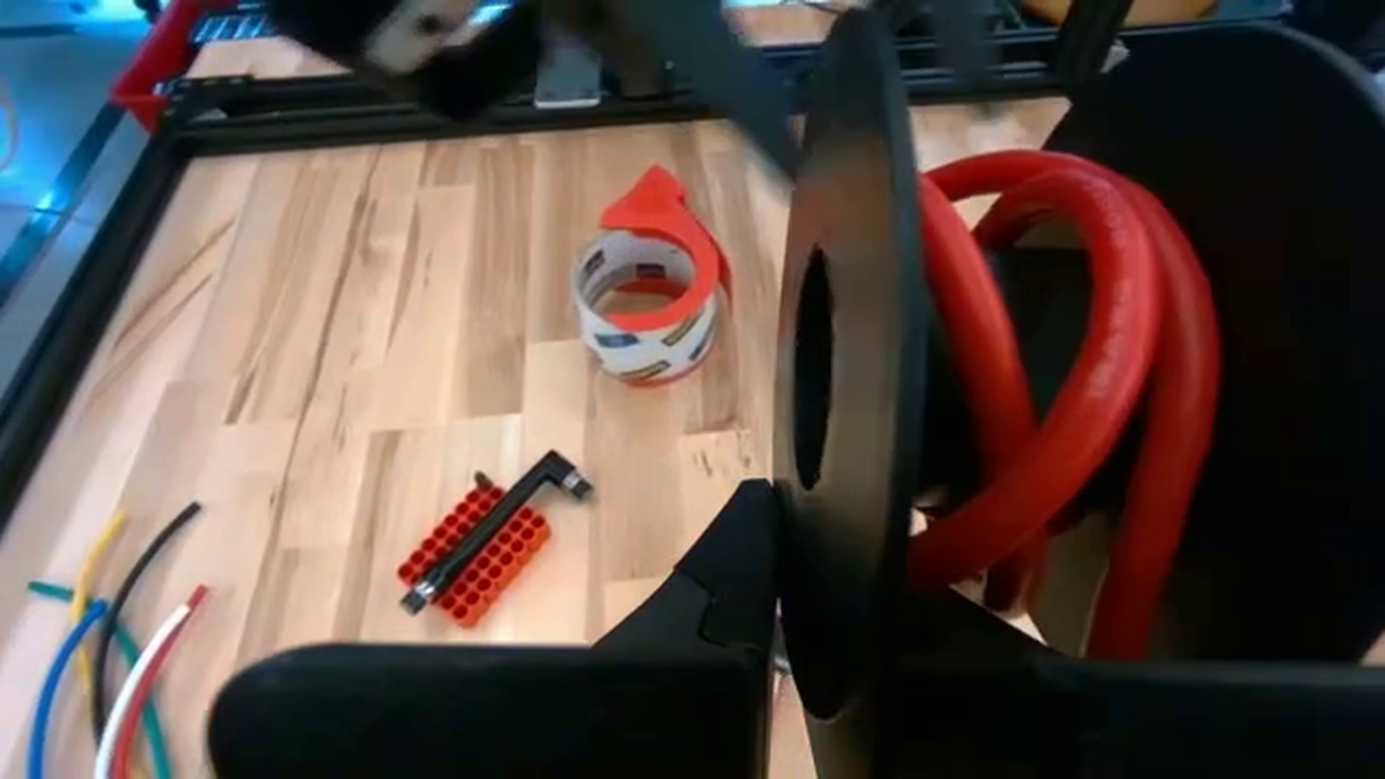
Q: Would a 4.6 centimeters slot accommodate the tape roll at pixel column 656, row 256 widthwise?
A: No
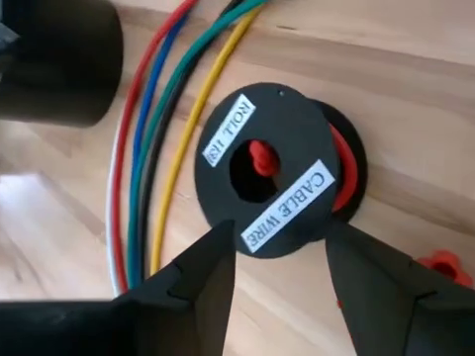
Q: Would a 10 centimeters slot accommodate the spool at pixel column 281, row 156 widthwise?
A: Yes
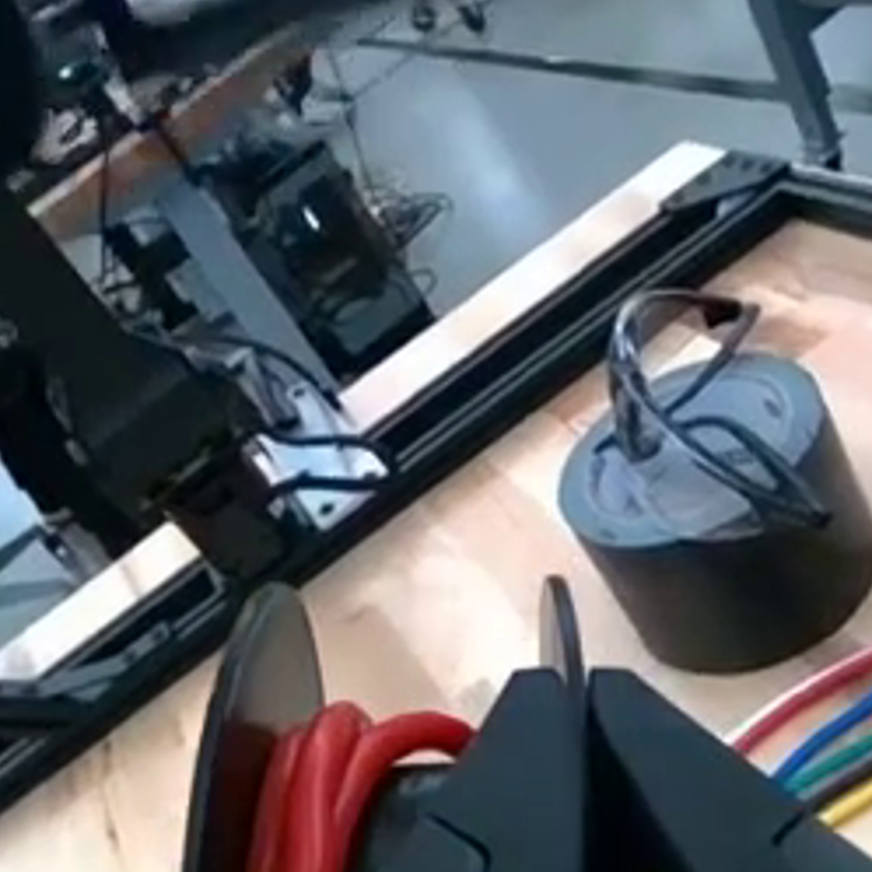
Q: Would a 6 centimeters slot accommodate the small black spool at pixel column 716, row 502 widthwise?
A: No
